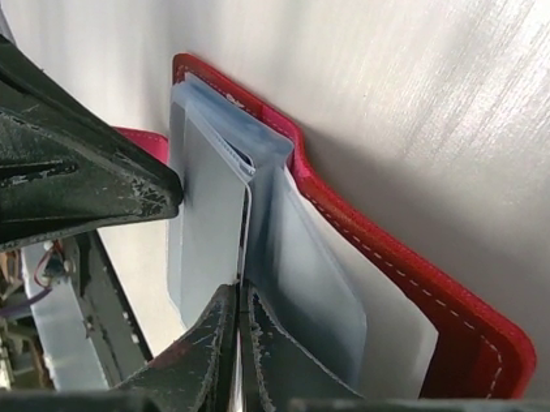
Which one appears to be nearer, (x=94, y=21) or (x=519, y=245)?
(x=519, y=245)

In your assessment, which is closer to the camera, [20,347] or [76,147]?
[76,147]

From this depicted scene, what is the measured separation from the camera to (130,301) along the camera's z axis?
0.329 meters

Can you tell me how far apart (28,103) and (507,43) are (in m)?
0.132

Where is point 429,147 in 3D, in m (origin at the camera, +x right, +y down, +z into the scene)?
(0.031, -0.012, 0.104)

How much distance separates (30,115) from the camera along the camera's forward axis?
0.497 ft

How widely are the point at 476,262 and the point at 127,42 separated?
7.88 inches

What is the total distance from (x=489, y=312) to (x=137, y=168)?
0.115 meters

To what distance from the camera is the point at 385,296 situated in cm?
10.5

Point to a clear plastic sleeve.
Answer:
[312,274]

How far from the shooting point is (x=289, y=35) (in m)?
0.136

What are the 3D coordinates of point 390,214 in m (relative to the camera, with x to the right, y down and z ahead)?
(0.026, 0.002, 0.116)

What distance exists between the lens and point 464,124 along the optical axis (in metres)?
0.096

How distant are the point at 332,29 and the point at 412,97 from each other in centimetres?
2.9

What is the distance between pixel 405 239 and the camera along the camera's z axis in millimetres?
114

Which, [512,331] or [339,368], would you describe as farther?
[339,368]

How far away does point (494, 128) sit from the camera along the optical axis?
0.091 metres

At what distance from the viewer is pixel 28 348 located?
126.84 inches
